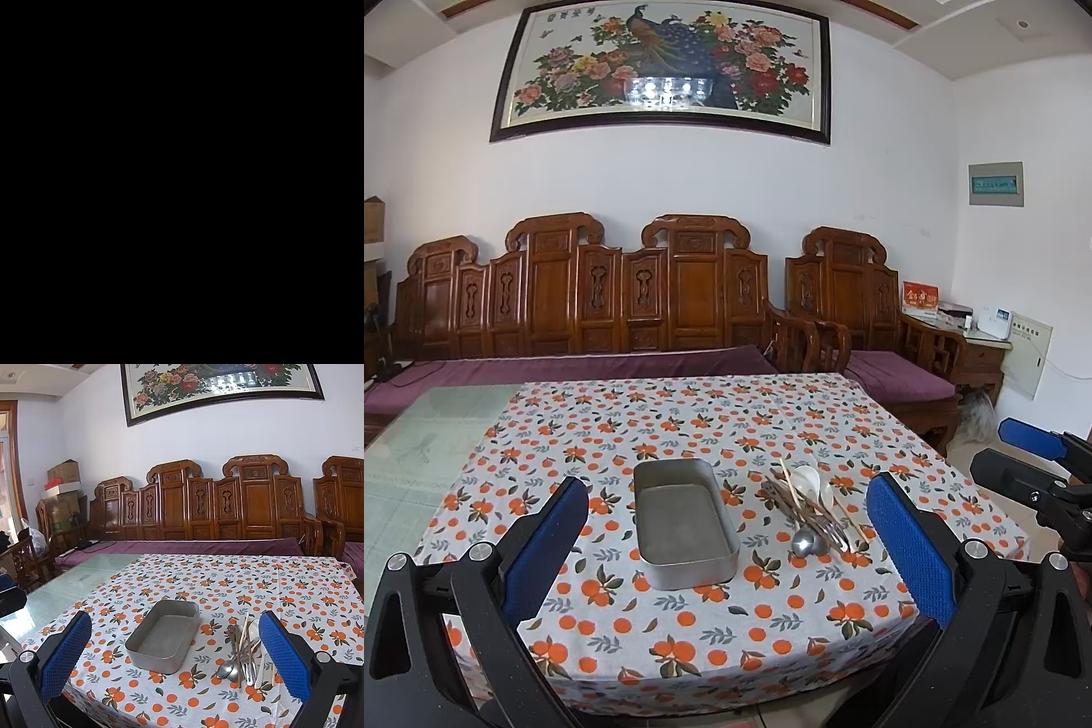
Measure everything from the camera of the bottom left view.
What's the spatial distance between the bench @ [176, 547] and point [144, 431]?
A: 194 cm
B: 73 cm
C: 45 cm
D: 119 cm
D
How far from point [108, 675] is point [15, 472]?
A: 514 cm
B: 249 cm
B
From where the camera sits, does the bench @ [176, 547] lie nearer than point [17, 511]?
A: Yes
B: No
A
